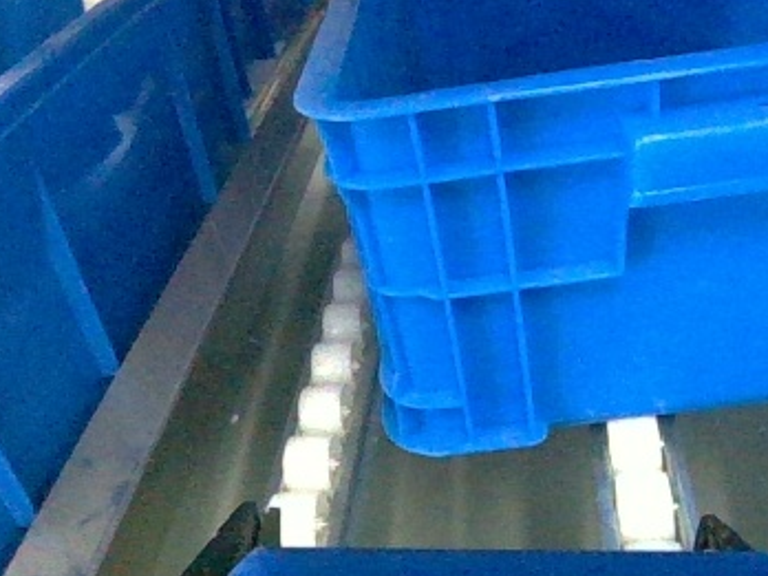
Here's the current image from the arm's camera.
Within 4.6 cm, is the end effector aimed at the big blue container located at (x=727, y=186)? no
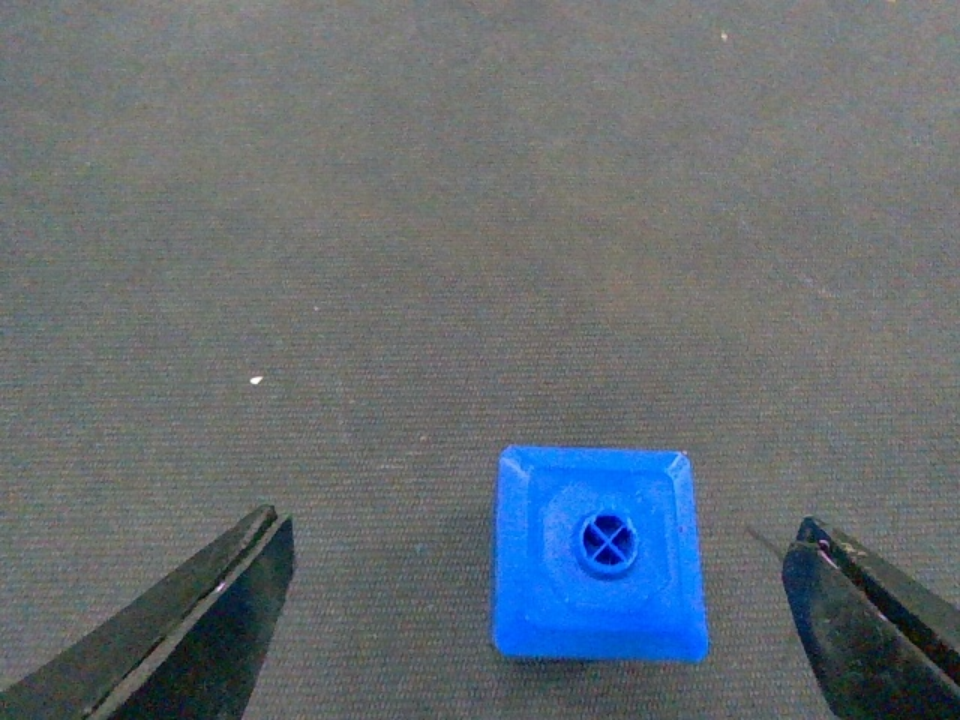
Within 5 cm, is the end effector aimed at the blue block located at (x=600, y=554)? yes
